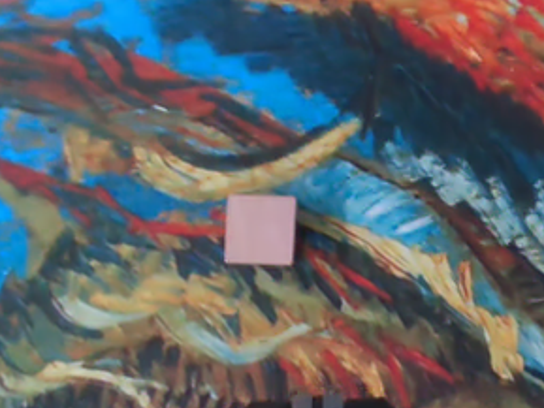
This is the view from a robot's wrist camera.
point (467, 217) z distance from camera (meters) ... 0.389
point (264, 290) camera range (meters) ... 0.394
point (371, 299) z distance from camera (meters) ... 0.391
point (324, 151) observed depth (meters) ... 0.392
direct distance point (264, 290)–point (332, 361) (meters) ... 0.045
